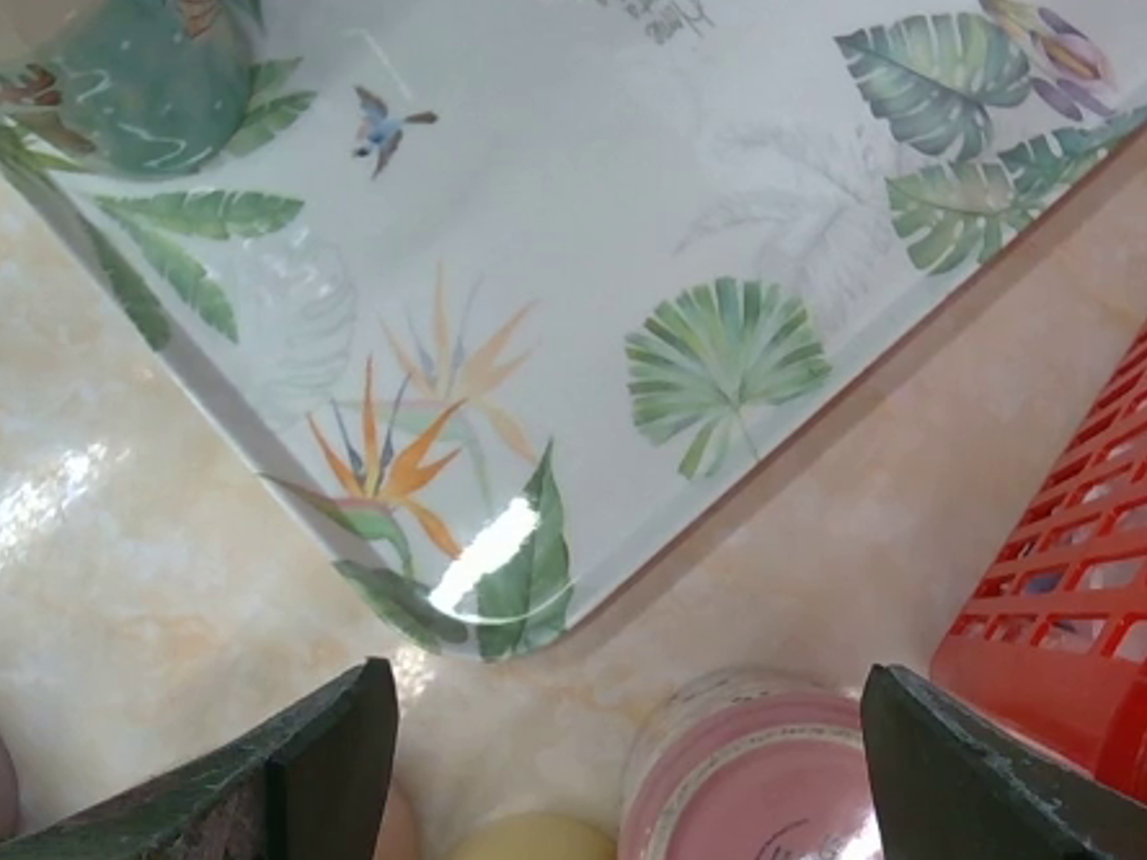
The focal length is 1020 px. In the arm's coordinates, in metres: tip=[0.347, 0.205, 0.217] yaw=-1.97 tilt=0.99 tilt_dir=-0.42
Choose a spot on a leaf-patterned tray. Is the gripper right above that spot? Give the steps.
Leaf-patterned tray: at (572, 200)
Spot straight below the gripper: (616, 677)
Gap right in the picture ≈ -0.018 m
Gap up in the picture ≈ 0.165 m
Picture right, in the arm's axes = (cos(yaw), sin(yaw)) = (cos(-1.97), sin(-1.97)) = (-0.389, -0.921)
Picture up, in the arm's axes = (-sin(yaw), cos(yaw)) = (0.921, -0.389)
Move = gap right × picture right + gap up × picture up = -0.018 × (-0.389, -0.921) + 0.165 × (0.921, -0.389) = (0.159, -0.048) m
Target = tip + move = (0.347, 0.205) + (0.159, -0.048) = (0.506, 0.157) m
Length of the move = √(0.159² + (-0.048)²) = 0.166 m
Lined up (within 0.02 m)? 0.166 ≥ 0.02, so no
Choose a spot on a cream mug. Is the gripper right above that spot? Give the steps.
Cream mug: at (91, 37)
Spot straight below the gripper: (616, 677)
Gap right in the picture ≈ -0.145 m
Gap up in the picture ≈ 0.170 m
Picture right, in the arm's axes = (cos(yaw), sin(yaw)) = (cos(-1.97), sin(-1.97)) = (-0.389, -0.921)
Picture up, in the arm's axes = (-sin(yaw), cos(yaw)) = (0.921, -0.389)
Move = gap right × picture right + gap up × picture up = -0.145 × (-0.389, -0.921) + 0.170 × (0.921, -0.389) = (0.213, 0.067) m
Target = tip + move = (0.347, 0.205) + (0.213, 0.067) = (0.560, 0.272) m
Length of the move = √(0.213² + 0.067²) = 0.223 m
Lined up (within 0.02 m)? 0.223 ≥ 0.02, so no
